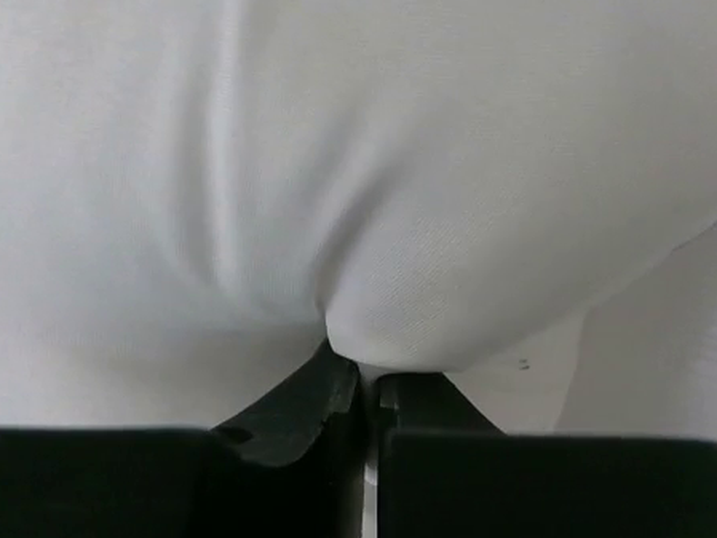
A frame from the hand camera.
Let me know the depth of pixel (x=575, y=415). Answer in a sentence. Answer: Pixel (x=575, y=415) lies at roughly 0.249m from the camera.
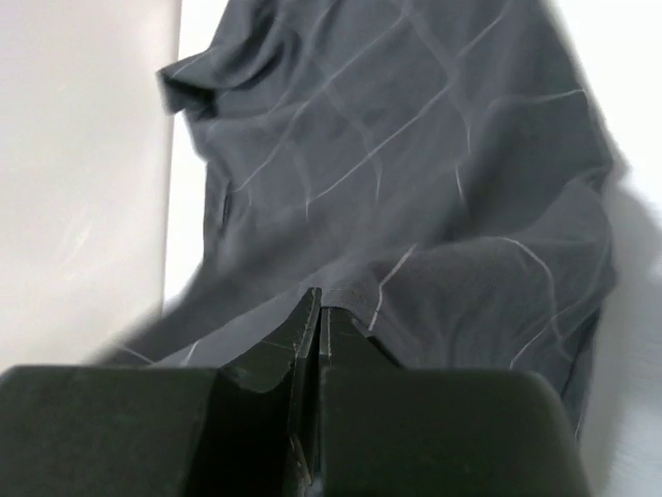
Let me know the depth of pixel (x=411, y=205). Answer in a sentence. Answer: Pixel (x=411, y=205) lies at roughly 0.349m from the camera.
